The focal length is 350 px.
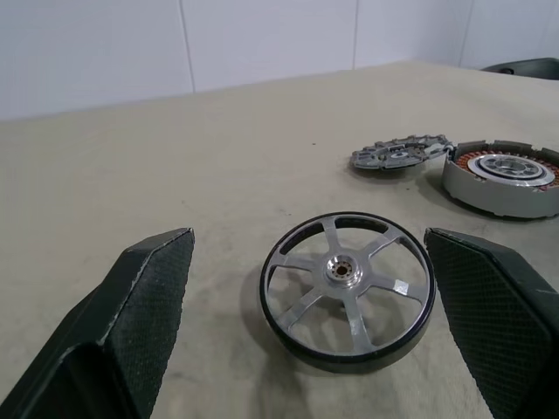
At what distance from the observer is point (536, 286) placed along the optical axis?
0.065 meters

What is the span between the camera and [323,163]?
35.1 centimetres

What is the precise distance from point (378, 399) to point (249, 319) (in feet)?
0.236

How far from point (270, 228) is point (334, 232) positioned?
8.1 centimetres

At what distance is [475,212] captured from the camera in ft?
0.850

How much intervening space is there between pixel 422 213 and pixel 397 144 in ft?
0.371

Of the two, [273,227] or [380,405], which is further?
[273,227]

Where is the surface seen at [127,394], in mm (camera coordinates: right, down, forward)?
(-28, 34, 61)

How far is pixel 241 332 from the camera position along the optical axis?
172mm

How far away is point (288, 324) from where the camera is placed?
6.07 inches

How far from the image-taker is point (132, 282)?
0.066 metres

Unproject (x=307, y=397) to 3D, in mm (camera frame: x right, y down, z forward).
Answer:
(10, 79, 142)

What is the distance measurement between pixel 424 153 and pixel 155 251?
286 millimetres

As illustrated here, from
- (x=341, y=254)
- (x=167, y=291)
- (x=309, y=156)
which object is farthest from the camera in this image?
(x=309, y=156)

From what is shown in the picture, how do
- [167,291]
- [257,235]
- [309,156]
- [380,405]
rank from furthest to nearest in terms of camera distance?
1. [309,156]
2. [257,235]
3. [380,405]
4. [167,291]

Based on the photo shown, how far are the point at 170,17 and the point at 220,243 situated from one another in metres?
0.574

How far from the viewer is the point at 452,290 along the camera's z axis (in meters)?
0.089

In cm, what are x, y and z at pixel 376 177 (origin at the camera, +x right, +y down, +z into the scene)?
(8.7, -3.0, 31.7)

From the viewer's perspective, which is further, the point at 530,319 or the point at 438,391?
the point at 438,391

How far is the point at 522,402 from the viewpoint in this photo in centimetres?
6.3

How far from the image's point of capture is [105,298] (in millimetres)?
63

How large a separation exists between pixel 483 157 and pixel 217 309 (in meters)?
0.248
